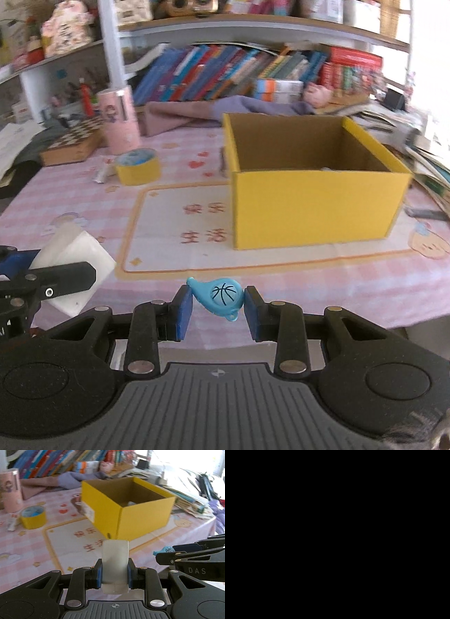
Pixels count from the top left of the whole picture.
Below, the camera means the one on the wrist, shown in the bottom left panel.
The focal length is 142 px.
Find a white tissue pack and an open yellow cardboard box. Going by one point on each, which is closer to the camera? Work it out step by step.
White tissue pack: pixel (115, 563), depth ≈ 12.4 cm
Open yellow cardboard box: pixel (134, 514), depth ≈ 35.5 cm
Compare the depths: 12.4 < 35.5
Answer: white tissue pack
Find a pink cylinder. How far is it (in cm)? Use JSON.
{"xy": [11, 490], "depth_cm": 40.6}
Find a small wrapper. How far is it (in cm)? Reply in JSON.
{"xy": [12, 523], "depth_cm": 36.1}
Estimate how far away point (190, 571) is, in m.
0.120
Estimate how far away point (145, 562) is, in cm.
35.2
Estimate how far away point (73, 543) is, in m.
0.374
